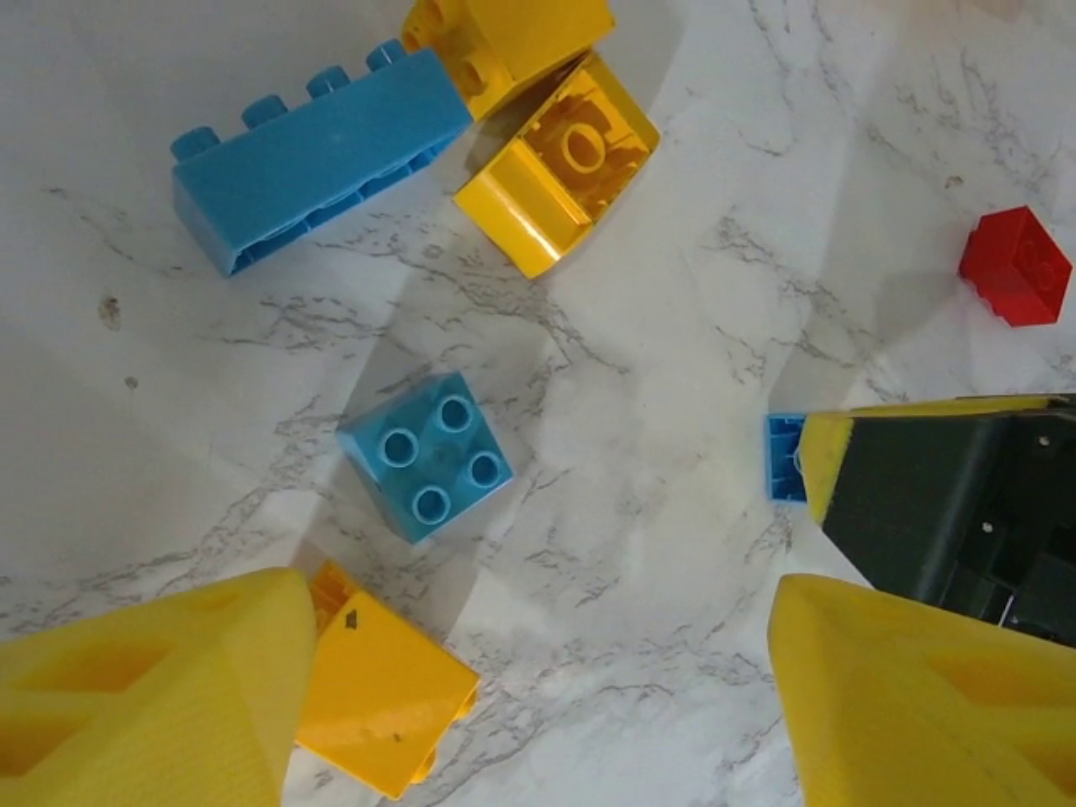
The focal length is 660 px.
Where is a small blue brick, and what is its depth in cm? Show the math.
Location: (424, 453)
Edge pixels: (395, 399), (457, 514)
Size in the image = √((457 - 395)² + (514 - 399)²) = 131 px
Physical size ≈ 3.3 cm
Depth = focal length · physical size / size in the image = 660 · 3.3 / 131 = 16.6 cm
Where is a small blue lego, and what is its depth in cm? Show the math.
Location: (782, 427)
Edge pixels: (784, 414), (786, 499)
Size in the image = √((786 - 784)² + (499 - 414)²) = 85 px
Physical size ≈ 3.2 cm
Depth = focal length · physical size / size in the image = 660 · 3.2 / 85 = 24.8 cm
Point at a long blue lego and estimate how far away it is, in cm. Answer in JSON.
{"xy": [253, 192], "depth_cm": 13.0}
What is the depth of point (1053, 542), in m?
0.151
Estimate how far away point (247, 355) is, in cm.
15.9
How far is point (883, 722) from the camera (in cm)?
6.5
